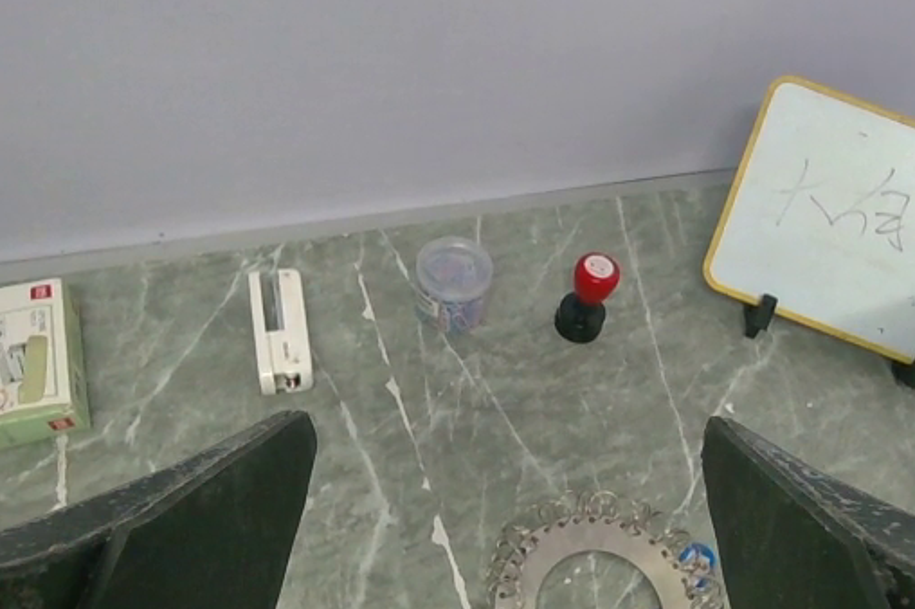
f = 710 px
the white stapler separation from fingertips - 42.0 centimeters
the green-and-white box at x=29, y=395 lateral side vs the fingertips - left
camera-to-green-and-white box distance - 43.9 centimeters
